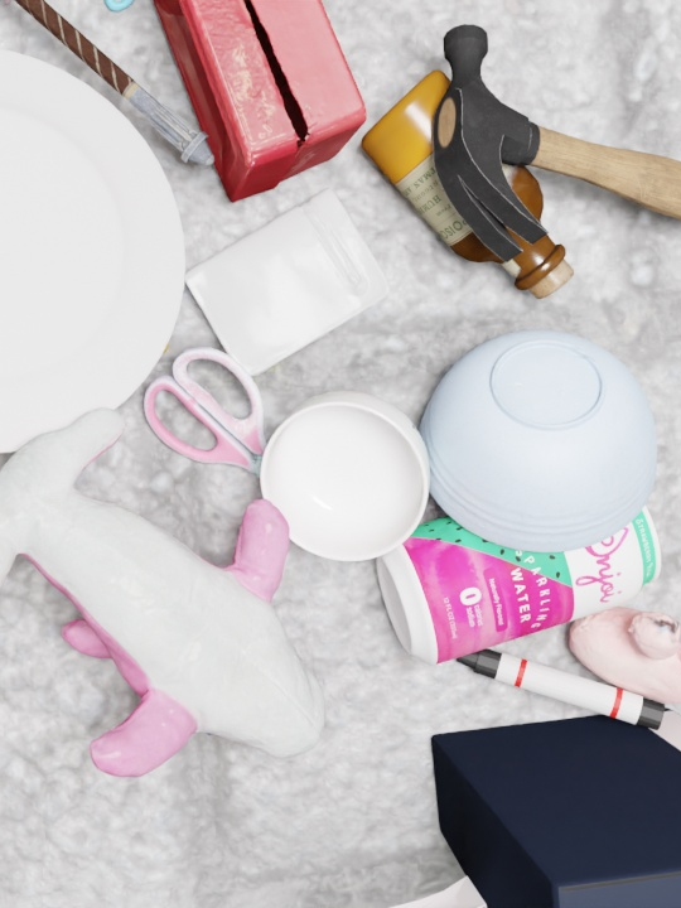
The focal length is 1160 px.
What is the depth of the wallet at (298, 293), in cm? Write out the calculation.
Edges: (212, 330), (363, 238)
Physical size ≈ 11.5 cm
Size in the image = √((363 − 212)² + (330 − 238)²) = 177 px
Depth = focal length × physical size ÷ size in the image = 1160 × 11.5 ÷ 177 = 75.4 cm
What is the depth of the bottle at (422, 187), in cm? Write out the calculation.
Edges: (396, 105), (558, 289)
Physical size ≈ 15.7 cm
Size in the image = √((558 − 396)² + (289 − 105)²) = 245 px
Depth = focal length × physical size ÷ size in the image = 1160 × 15.7 ÷ 245 = 74.3 cm
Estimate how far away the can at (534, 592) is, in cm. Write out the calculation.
Edges: (384, 606), (653, 520)
Physical size ≈ 18.3 cm
Size in the image = √((653 − 384)² + (606 − 520)²) = 282 px
Depth = focal length × physical size ÷ size in the image = 1160 × 18.3 ÷ 282 = 75.3 cm
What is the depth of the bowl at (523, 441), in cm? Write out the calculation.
Edges: (418, 429), (655, 429)
Physical size ≈ 14.6 cm
Size in the image = 655 − 418 = 237 px
Depth = focal length × physical size ÷ size in the image = 1160 × 14.6 ÷ 237 = 71.5 cm
